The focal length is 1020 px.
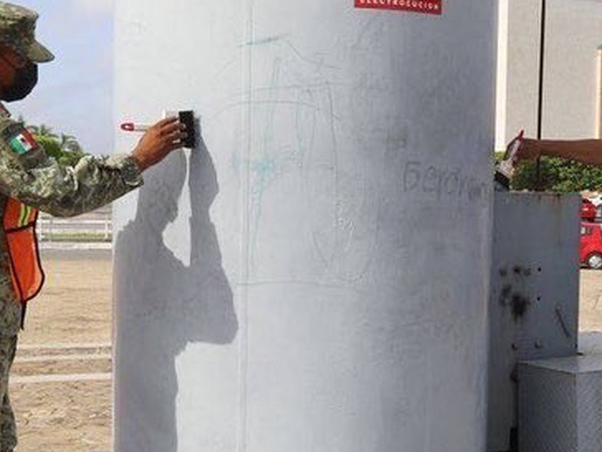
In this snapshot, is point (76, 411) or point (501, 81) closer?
point (76, 411)

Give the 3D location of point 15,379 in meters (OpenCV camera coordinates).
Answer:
(-2.30, 1.24, 8.09)

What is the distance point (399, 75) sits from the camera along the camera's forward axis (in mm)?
3457

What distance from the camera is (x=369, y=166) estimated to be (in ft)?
11.2

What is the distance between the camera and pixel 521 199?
14.4 feet

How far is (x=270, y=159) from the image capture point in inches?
133

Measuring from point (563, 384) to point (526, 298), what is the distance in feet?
1.47

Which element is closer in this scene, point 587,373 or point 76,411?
point 587,373

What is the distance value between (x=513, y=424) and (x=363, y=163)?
1630 mm

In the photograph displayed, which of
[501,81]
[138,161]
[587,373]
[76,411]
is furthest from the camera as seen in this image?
[501,81]

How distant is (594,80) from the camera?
71.7m

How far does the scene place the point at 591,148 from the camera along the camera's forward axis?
469 cm

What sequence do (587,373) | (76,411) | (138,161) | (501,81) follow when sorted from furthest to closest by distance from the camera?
(501,81), (76,411), (587,373), (138,161)

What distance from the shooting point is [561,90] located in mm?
70838

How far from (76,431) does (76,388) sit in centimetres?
149

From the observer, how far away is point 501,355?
4.40 meters

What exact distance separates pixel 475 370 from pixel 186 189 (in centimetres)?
126

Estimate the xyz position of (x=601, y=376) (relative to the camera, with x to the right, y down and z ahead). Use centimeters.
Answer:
(122, 61, 417)

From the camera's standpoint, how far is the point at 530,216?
442cm

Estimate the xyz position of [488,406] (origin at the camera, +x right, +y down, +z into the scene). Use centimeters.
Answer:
(80, 77, 438)

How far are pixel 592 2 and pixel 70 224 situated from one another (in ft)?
163

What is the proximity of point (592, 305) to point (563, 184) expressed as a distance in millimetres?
45108
